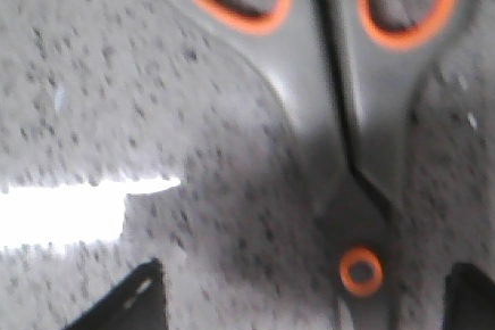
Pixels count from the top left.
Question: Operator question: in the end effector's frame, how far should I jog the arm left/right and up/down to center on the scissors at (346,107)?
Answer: Shift 8 millimetres right and 33 millimetres up.

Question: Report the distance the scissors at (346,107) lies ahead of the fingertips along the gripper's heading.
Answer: Looks like 34 millimetres.

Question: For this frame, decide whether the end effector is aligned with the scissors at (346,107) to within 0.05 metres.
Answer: yes

